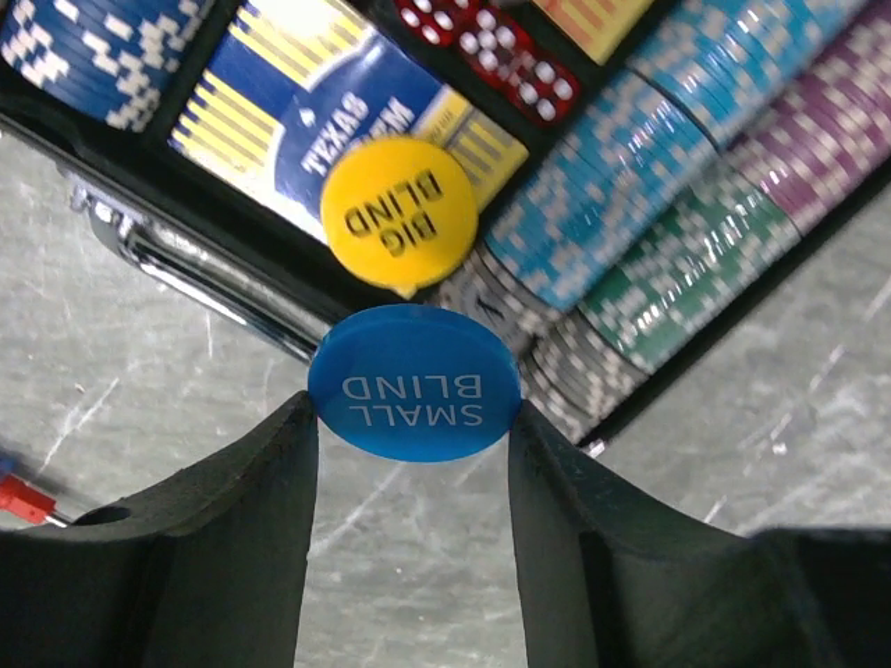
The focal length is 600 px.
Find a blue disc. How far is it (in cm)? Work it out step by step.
Pixel: (414, 376)
Edges: (308, 382), (518, 382)
Apparent size = 518 - 308 = 210 px
True size ~ 4.8 cm
Distance from the camera = focal length * true size / apparent size = 600 * 4.8 / 210 = 13.7 cm
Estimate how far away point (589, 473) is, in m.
0.096
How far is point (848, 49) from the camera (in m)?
0.172
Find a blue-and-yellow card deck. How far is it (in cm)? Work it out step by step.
Pixel: (312, 86)
Edges: (295, 223), (402, 52)
Apparent size = sqrt((402 - 295)**2 + (223 - 52)**2) = 202 px
True size ~ 6.3 cm
Distance from the camera = focal length * true size / apparent size = 600 * 6.3 / 202 = 18.7 cm
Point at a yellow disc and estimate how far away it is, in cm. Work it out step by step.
Pixel: (398, 191)
Edges: (375, 140), (423, 285)
Apparent size = sqrt((423 - 375)**2 + (285 - 140)**2) = 153 px
True size ~ 4.9 cm
Distance from the camera = focal length * true size / apparent size = 600 * 4.9 / 153 = 19.2 cm
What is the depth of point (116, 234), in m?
0.205
